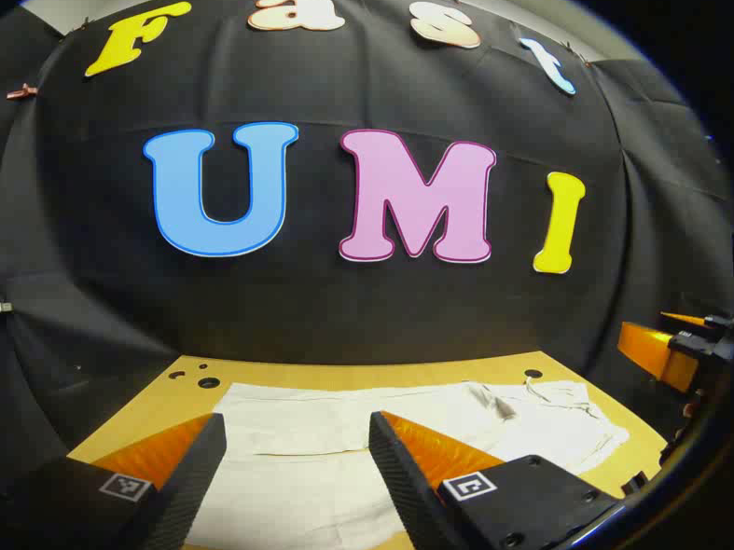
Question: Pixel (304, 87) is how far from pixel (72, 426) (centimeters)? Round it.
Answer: 114cm

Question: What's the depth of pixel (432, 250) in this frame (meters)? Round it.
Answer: 0.63m

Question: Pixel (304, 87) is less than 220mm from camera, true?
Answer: no

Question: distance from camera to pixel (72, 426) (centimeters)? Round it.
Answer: 40cm

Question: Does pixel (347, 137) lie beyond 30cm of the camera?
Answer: yes

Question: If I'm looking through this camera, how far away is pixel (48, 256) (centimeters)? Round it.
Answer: 43cm

